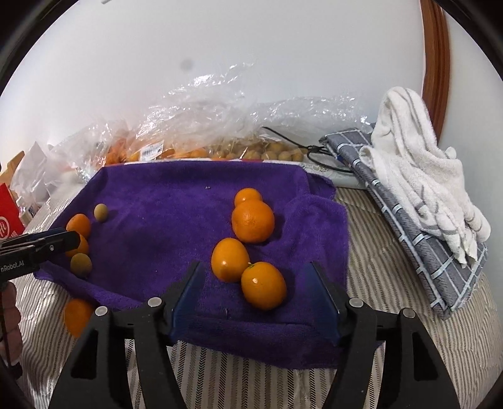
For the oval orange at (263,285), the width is 3 cm.
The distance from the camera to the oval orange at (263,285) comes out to 13 cm.
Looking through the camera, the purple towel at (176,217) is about 21 cm away.
